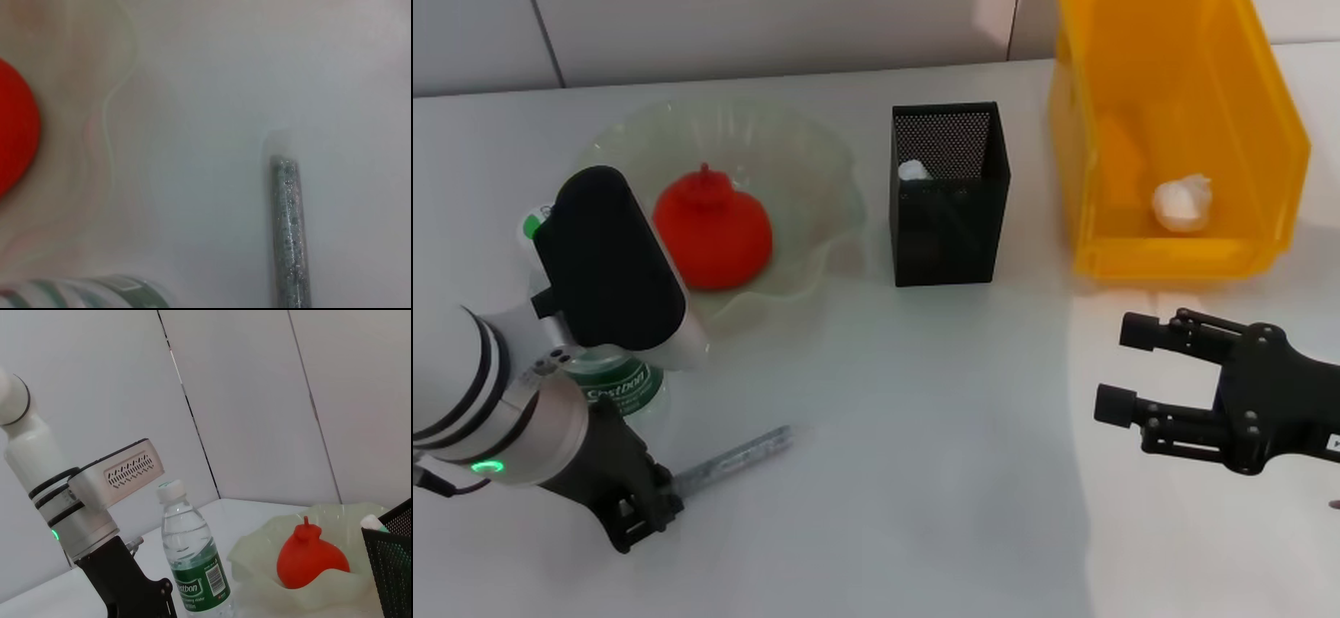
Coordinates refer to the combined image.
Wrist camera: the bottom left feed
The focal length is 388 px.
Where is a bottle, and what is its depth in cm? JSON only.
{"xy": [193, 555], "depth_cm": 44.8}
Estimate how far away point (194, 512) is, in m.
0.46
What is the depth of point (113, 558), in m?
0.38
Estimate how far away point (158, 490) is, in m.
0.44
